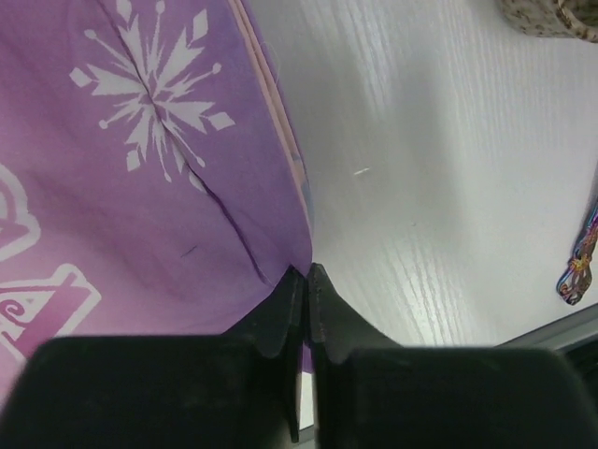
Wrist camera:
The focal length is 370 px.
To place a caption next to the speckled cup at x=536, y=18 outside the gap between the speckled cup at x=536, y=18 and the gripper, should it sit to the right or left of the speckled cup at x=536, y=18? right
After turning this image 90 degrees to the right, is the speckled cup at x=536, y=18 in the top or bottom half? bottom
